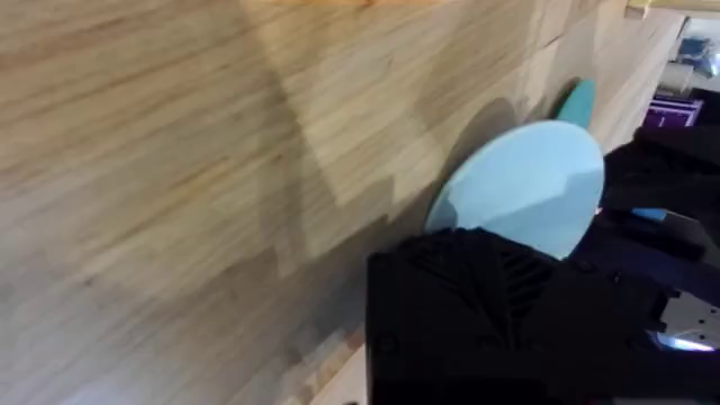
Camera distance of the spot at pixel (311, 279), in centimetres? The depth is 14.2 centimetres.
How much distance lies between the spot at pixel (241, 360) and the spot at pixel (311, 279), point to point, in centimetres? The distance is about 3.3 centimetres.
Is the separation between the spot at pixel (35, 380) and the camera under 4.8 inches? Yes
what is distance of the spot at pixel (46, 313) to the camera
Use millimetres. About 78 millimetres from the camera.
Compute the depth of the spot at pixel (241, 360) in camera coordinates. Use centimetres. The camera is 12.9 centimetres from the spot at pixel (241, 360).
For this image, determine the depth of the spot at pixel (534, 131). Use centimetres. The spot at pixel (534, 131) sits about 18.5 centimetres away.
